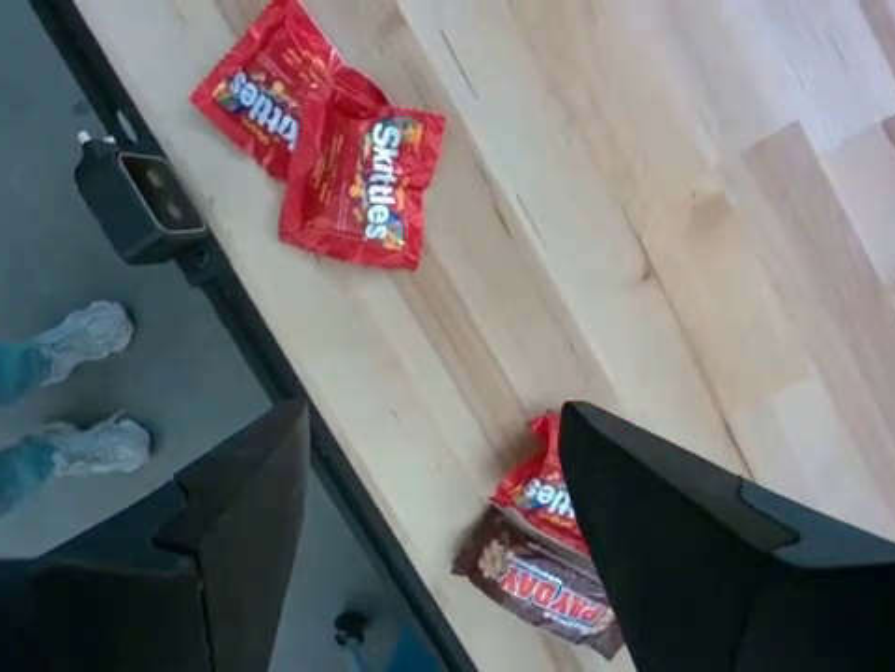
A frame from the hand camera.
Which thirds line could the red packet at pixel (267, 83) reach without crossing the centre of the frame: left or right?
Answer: left
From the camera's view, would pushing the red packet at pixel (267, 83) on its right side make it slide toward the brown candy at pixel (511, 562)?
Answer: no
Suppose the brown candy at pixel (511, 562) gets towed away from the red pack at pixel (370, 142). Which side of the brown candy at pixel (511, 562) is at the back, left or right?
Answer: left
